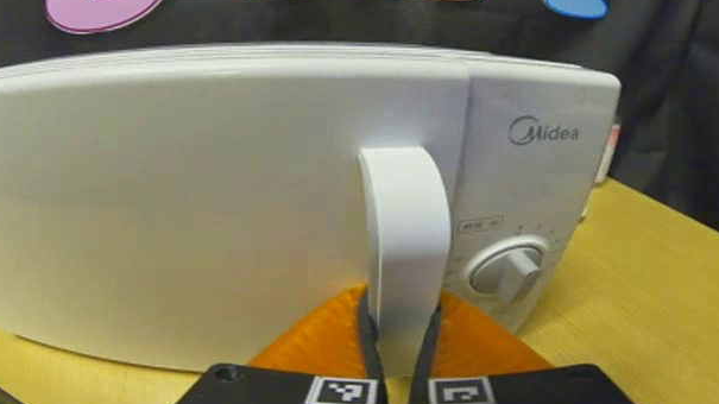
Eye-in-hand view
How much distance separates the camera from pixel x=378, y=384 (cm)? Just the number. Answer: 7.9
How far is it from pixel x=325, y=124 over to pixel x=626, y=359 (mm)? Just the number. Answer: 306
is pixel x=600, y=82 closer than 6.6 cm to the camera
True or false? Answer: false
